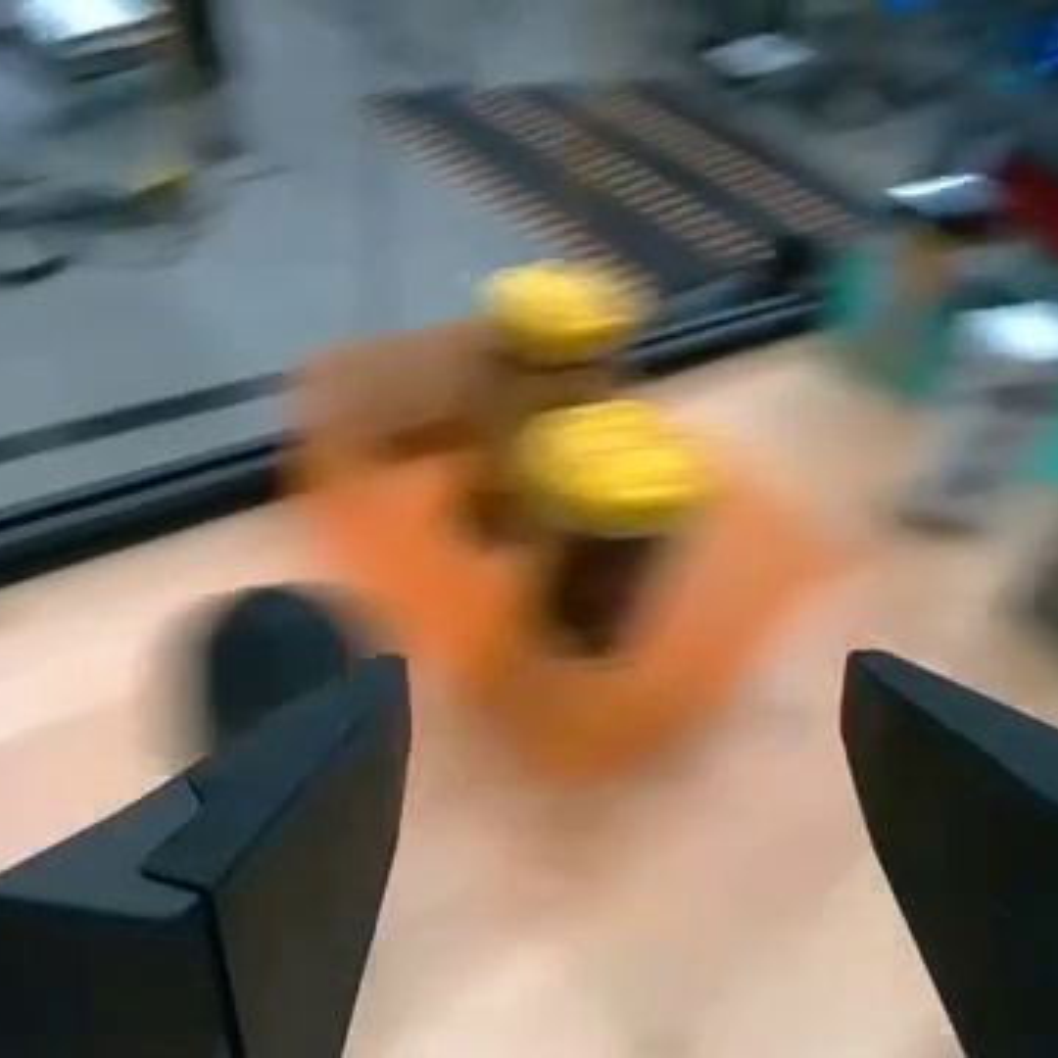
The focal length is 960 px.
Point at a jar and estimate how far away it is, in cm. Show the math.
Pixel: (618, 486)
Edge pixels: (605, 405), (632, 609)
Size in the image = √((632 − 605)² + (609 − 405)²) = 206 px
Physical size ≈ 6.3 cm
Distance from the camera = focal length × physical size / size in the image = 960 × 6.3 / 206 = 29.4 cm
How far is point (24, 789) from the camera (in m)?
0.281
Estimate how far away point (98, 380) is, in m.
1.780
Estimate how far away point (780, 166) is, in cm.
344.3
